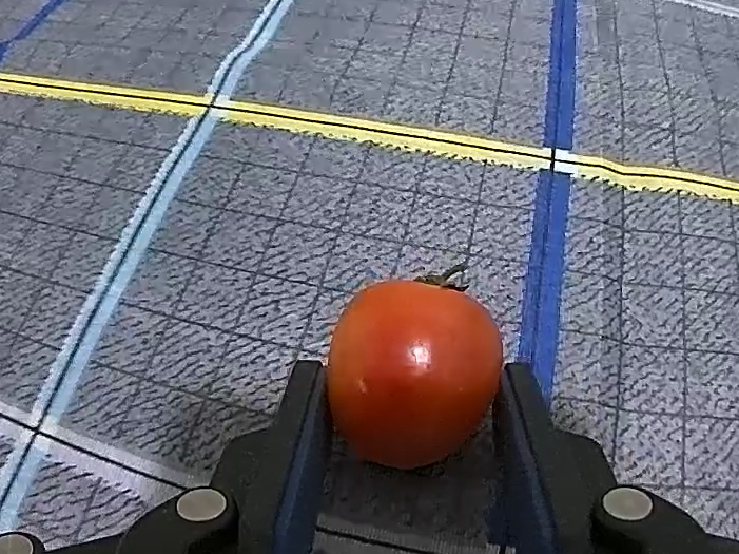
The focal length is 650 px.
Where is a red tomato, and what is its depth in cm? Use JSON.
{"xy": [416, 354], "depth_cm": 10.1}
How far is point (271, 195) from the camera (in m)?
0.168
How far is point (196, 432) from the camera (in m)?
0.126
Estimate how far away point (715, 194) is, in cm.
17.0
